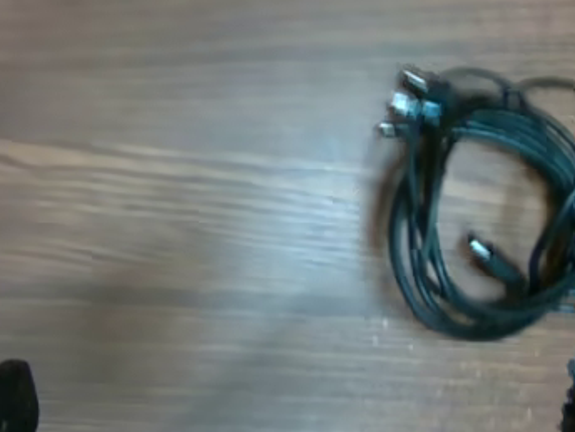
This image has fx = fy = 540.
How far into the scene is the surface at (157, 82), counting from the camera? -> 29.2cm.
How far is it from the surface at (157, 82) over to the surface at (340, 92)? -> 9.9cm.
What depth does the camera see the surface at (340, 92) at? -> 30.2cm.
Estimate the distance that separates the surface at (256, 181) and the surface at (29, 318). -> 13.3cm.
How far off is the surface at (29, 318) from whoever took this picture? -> 27.7cm.
